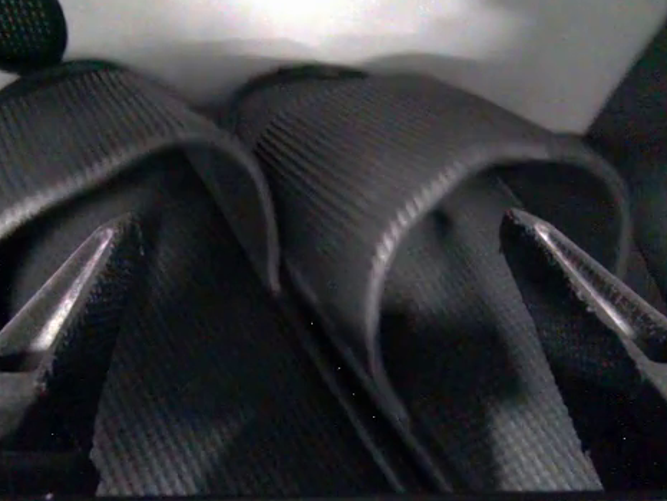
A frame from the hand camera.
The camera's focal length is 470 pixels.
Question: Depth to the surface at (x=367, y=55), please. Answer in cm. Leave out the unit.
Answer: 20.7

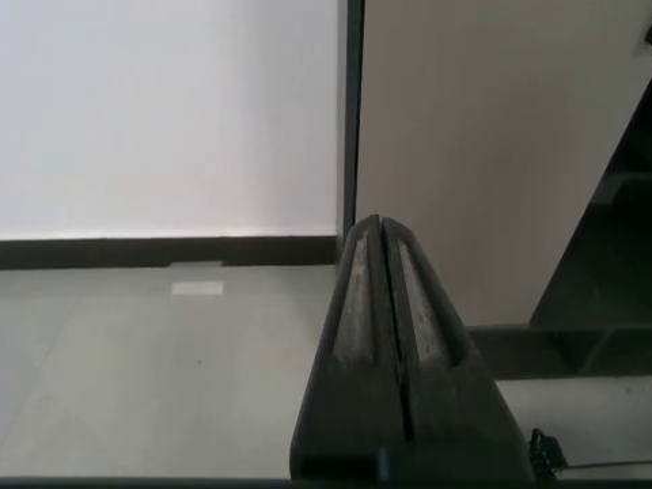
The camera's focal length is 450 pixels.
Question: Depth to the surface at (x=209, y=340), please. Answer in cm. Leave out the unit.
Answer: 55.7

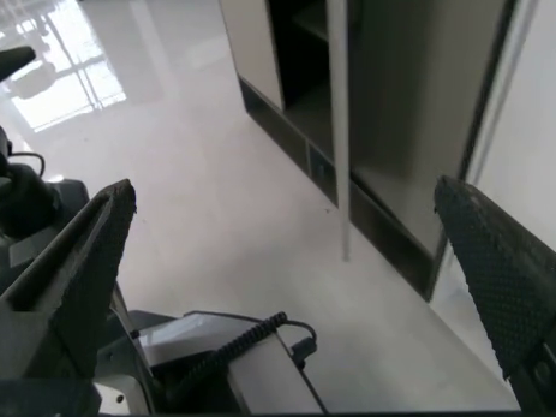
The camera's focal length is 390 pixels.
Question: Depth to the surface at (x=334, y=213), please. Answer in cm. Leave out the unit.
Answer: 80.7

